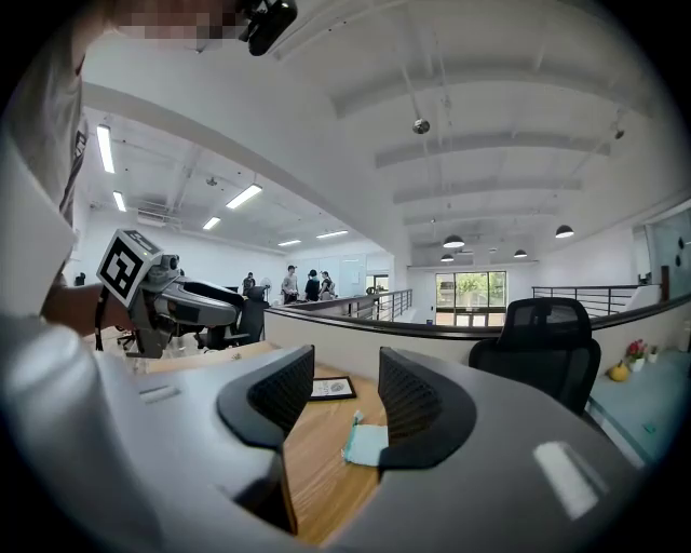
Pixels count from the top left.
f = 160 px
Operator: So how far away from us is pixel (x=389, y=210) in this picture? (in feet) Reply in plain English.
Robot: Maybe 13.4 feet.
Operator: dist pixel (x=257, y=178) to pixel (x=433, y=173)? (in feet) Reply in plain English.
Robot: About 13.1 feet apart.
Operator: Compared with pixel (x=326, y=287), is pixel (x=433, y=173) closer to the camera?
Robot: Yes
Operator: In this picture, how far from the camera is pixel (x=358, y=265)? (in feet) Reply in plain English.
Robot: It's roughly 18.9 feet from the lens.
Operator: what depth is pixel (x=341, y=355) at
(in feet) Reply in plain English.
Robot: Estimated at 2.6 feet.
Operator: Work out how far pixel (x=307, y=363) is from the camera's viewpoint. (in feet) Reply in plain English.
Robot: The depth is 0.3 feet.
